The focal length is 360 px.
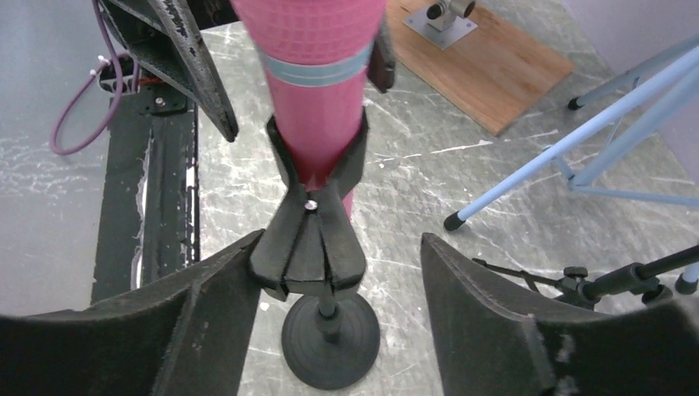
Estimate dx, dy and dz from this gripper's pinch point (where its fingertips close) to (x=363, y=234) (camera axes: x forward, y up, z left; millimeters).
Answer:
(316, -31, -16)

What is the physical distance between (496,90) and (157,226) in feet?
1.771

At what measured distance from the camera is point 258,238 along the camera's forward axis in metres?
0.133

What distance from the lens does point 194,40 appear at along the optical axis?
0.118 m

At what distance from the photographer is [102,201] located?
0.468m

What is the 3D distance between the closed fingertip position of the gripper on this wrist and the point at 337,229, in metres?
0.024

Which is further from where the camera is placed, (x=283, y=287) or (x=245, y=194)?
(x=245, y=194)

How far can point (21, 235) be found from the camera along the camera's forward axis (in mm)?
445

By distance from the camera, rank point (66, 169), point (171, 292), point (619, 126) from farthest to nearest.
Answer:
point (619, 126) → point (66, 169) → point (171, 292)

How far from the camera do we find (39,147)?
50.6 cm

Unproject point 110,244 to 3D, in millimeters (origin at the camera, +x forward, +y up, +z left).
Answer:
(442, -60, 307)

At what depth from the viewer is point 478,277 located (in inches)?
3.68

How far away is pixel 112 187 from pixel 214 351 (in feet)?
1.588

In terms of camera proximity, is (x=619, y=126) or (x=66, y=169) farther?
(x=619, y=126)

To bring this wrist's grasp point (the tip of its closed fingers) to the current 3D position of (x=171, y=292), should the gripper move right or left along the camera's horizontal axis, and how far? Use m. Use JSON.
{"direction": "left", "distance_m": 0.037}

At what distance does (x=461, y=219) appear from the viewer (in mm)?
449

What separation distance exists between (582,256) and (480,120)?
0.239 metres

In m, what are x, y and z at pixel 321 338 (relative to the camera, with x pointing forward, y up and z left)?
(0.389, -0.155, 0.038)

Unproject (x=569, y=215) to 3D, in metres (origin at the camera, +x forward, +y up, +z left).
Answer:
(0.489, -0.027, -0.295)

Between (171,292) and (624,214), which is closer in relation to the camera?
(171,292)

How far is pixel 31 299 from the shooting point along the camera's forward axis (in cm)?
40.9

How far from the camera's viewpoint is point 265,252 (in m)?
0.123

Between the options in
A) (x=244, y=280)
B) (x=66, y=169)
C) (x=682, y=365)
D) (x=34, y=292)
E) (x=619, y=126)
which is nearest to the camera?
(x=682, y=365)

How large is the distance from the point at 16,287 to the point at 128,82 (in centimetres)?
32.5

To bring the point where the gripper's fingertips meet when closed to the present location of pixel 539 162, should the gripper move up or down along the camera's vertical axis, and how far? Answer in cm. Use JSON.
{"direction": "up", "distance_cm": 5.4}

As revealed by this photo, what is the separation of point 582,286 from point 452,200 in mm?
189

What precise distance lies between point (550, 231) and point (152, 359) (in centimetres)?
50.9
